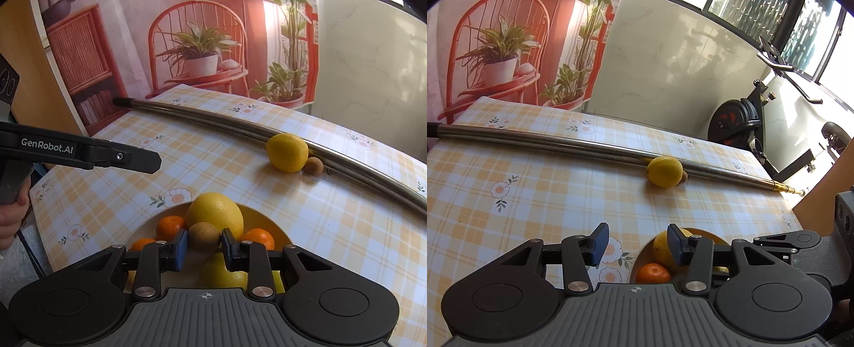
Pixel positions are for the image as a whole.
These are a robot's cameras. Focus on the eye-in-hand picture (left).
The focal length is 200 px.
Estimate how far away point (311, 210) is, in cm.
23.0
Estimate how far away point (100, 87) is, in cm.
58.6
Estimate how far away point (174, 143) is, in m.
0.369
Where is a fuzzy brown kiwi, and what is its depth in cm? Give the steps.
Pixel: (204, 236)
Edges: (202, 251), (206, 222)
Span in the image = √((206 - 202)² + (251 - 222)²) = 29 px
True span ≈ 2.1 cm
Depth = focal length × true span / span in the image = 200 × 2.1 / 29 = 14.5 cm
